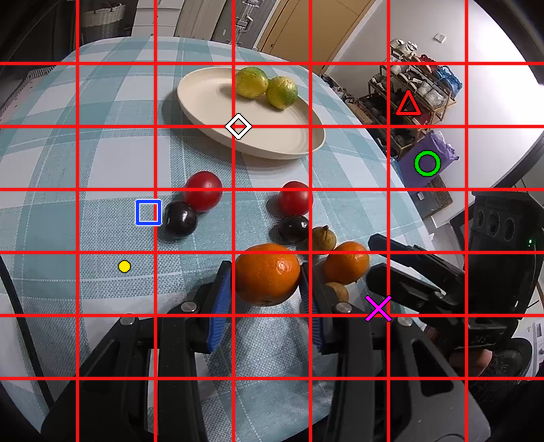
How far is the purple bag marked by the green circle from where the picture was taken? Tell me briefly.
Roughly 1.262 m.
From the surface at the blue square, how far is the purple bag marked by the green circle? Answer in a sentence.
It's about 1.801 m.
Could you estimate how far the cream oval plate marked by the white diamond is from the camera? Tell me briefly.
Depth: 0.252 m.
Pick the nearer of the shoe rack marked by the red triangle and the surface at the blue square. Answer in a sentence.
The surface at the blue square is in front.
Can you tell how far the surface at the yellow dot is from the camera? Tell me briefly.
Roughly 0.125 m.
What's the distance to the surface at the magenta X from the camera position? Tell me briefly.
About 0.206 m.
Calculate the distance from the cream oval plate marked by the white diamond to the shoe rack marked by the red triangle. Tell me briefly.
About 1.869 m apart.
